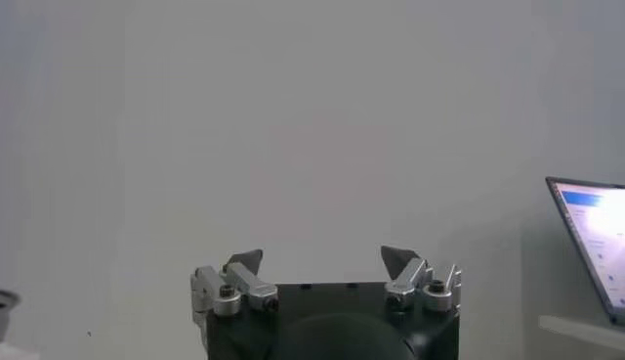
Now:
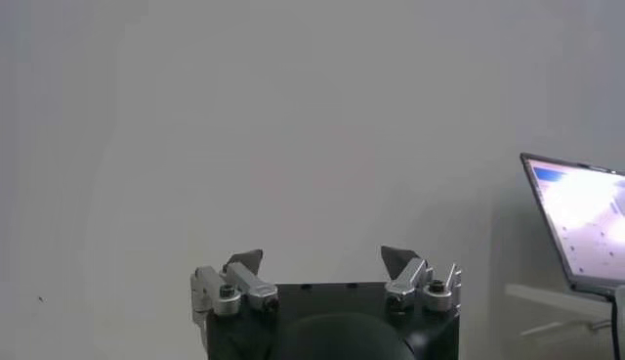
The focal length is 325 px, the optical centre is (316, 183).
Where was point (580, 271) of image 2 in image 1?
[621, 303]
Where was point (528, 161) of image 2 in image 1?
[556, 185]
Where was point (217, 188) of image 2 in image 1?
[243, 226]
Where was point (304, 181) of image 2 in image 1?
[325, 216]
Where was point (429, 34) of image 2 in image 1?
[442, 66]
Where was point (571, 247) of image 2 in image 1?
[610, 277]
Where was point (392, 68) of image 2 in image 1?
[407, 102]
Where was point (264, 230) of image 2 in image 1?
[288, 265]
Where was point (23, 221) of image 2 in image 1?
[75, 263]
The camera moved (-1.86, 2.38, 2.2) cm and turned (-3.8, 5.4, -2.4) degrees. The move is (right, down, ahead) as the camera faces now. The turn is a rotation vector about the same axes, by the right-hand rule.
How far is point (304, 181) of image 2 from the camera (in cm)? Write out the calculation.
Same point in image 1: (325, 216)
Lens distortion: small
Without the rotation = (325, 216) rotated by (3.8, -5.4, 2.4) degrees = (293, 194)
Disparity in y = 194 - 181 = 13 px
Pixels from centre = 194 - 183 = 11 px
Depth = (focal length · move down - pixels from centre · move ahead) / disparity = (325 · 2.38 - 11 · 2.2) / 13 = (773.5 - 24.2) / 13 = 749.3 / 13 = 57.6 cm
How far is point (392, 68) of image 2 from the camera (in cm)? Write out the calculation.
Same point in image 1: (407, 102)
Lens distortion: small
Without the rotation = (407, 102) rotated by (3.8, -5.4, 2.4) degrees = (380, 84)
Disparity in y = 84 - 68 = 16 px
Pixels from centre = 84 - 183 = -99 px
Depth = (focal length · move down - pixels from centre · move ahead) / disparity = (325 · 2.38 - (-99) · 2.2) / 16 = (773.5 - (-217.8)) / 16 = 991.3 / 16 = 62.0 cm
